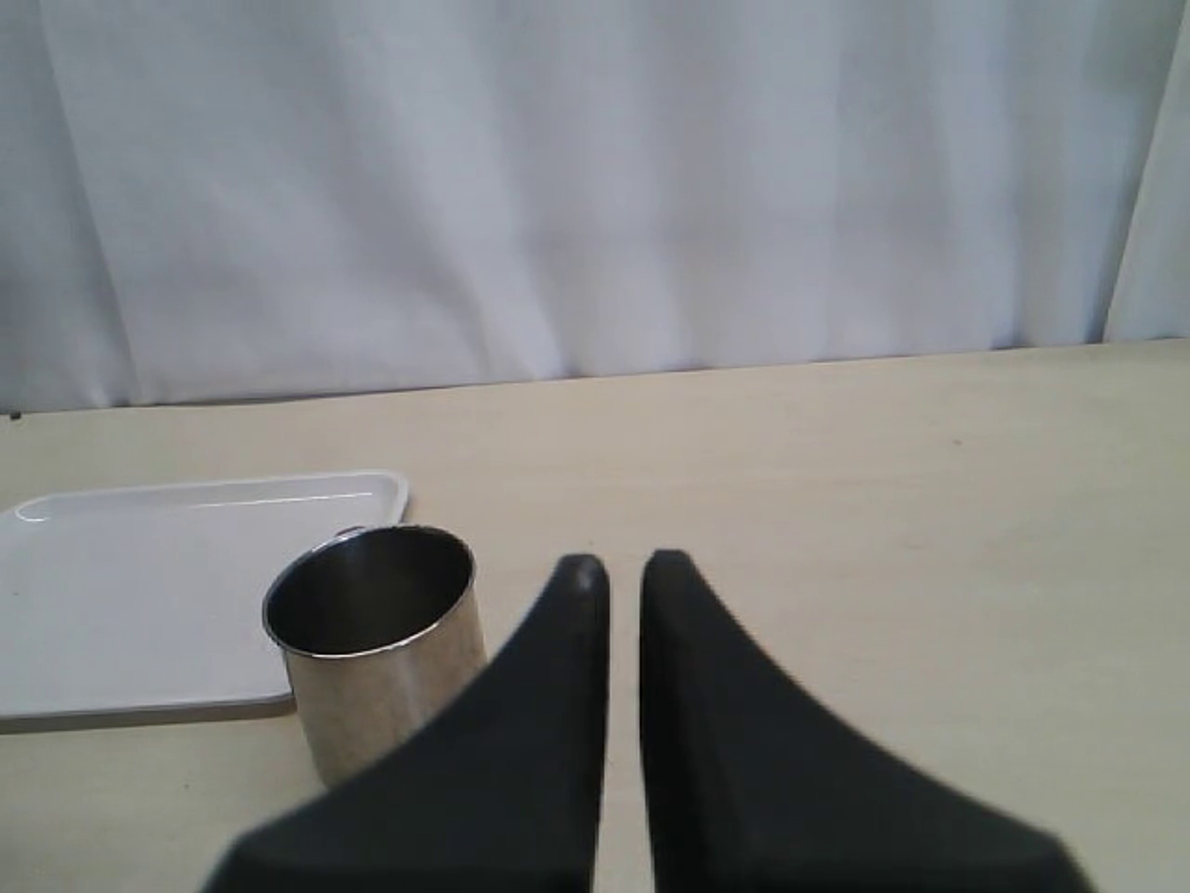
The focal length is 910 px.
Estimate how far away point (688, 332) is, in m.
0.703
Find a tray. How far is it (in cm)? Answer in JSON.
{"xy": [131, 586], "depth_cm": 51.7}
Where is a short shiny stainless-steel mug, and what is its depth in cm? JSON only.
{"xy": [374, 614], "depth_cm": 40.9}
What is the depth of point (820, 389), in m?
0.665
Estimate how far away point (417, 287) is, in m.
0.695
